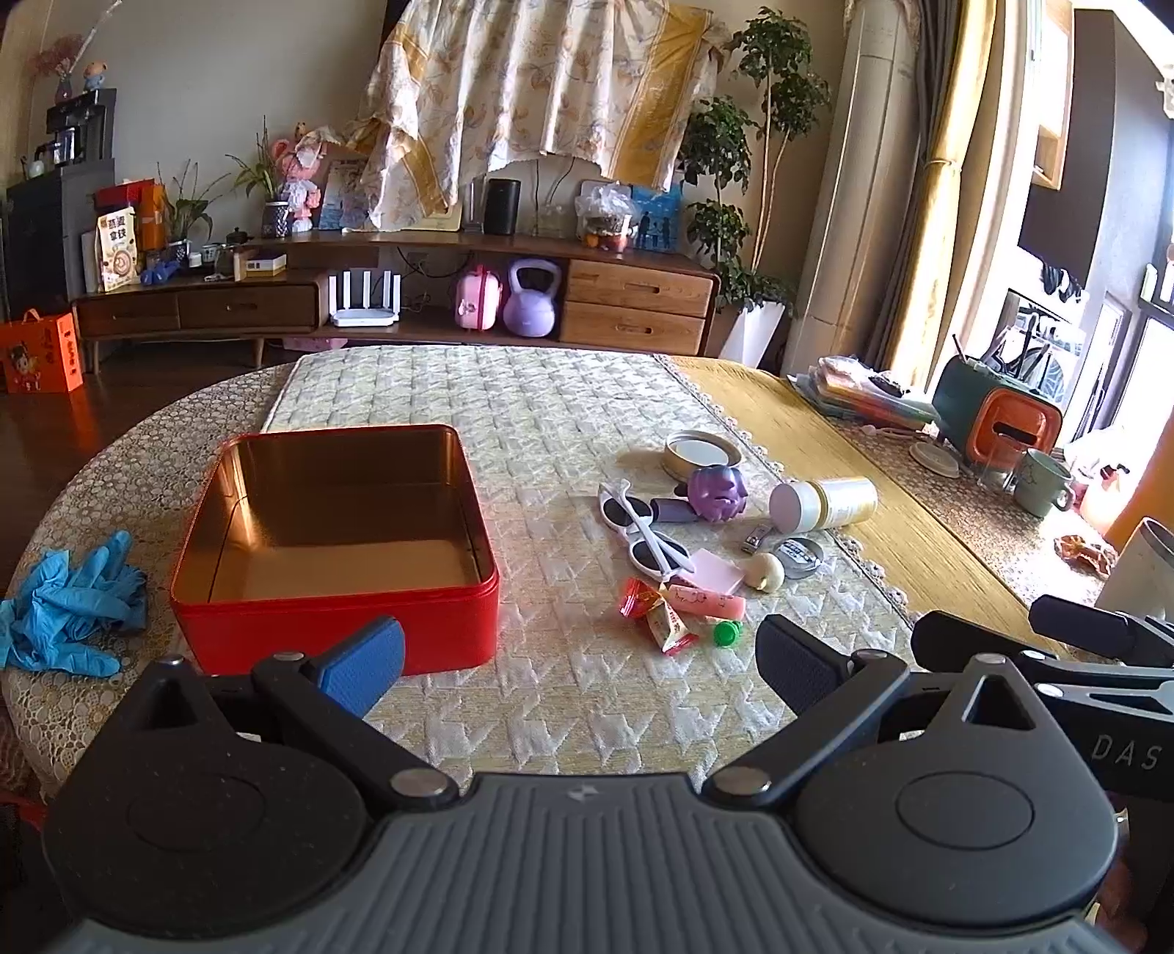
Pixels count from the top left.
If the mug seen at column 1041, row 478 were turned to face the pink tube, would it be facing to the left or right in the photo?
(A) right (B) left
B
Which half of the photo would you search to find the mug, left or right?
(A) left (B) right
B
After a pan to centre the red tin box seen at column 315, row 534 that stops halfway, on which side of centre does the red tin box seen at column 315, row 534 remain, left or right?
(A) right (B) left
B
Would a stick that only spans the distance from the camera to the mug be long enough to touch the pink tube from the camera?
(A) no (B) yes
B
